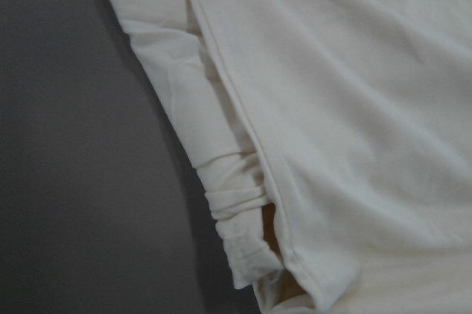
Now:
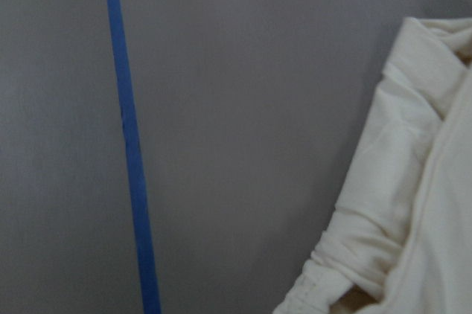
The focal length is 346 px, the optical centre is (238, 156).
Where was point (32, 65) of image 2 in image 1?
out of view
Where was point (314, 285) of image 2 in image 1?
moved
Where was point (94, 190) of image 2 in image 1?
out of view
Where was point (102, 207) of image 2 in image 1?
out of view
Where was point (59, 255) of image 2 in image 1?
out of view
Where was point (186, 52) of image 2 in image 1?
out of view
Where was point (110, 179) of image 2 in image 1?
out of view
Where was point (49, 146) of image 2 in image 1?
out of view
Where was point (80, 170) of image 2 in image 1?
out of view
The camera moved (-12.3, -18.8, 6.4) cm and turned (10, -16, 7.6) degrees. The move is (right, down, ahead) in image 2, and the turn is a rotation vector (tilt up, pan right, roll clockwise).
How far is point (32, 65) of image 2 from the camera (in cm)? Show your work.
Match in image 1: out of view, so can't triangulate
Estimated depth ~ 24.8 cm
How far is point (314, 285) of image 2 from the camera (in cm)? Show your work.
Match in image 1: it moved, so can't triangulate
Estimated depth ~ 16.4 cm
